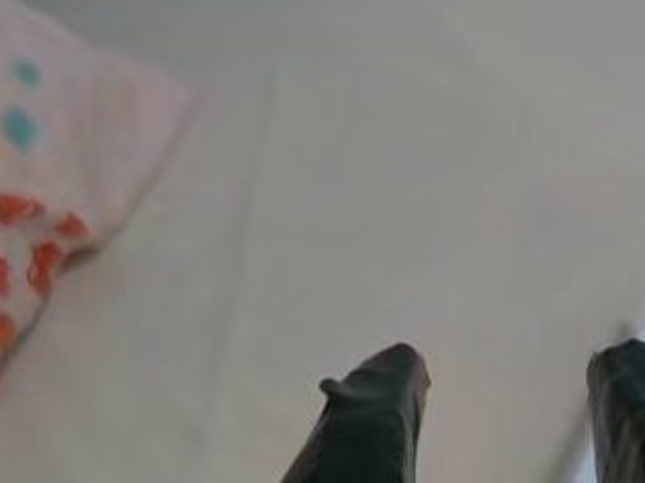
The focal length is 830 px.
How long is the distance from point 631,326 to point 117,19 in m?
0.60

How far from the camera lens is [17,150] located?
1.828 ft

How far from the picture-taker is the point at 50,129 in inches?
23.12

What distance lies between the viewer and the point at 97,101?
2.118 ft

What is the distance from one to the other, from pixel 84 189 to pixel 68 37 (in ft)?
0.48

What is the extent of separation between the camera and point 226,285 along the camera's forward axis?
559 millimetres

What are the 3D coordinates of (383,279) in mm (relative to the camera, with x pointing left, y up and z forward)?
(-40, -25, 540)

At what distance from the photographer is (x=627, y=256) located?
1.704 feet

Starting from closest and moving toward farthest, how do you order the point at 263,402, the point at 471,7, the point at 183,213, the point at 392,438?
the point at 392,438 → the point at 263,402 → the point at 183,213 → the point at 471,7

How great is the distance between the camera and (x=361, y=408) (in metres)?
0.09

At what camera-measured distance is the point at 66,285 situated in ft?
1.92

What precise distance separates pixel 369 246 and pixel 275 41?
0.31 meters

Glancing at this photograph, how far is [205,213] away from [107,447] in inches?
7.83

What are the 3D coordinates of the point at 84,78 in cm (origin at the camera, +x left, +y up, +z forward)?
(17.5, 12.1, 64.6)

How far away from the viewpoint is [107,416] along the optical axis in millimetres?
496

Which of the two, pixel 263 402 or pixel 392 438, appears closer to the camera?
pixel 392 438

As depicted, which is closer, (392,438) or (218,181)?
(392,438)

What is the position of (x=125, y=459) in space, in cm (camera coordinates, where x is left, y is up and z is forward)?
(10.9, -12.2, 47.1)

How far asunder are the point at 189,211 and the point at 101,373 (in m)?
0.15

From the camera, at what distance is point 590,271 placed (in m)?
0.52

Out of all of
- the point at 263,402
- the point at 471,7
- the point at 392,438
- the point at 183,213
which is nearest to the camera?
the point at 392,438

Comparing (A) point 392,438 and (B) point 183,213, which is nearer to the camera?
(A) point 392,438

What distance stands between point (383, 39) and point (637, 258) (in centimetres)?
36.2
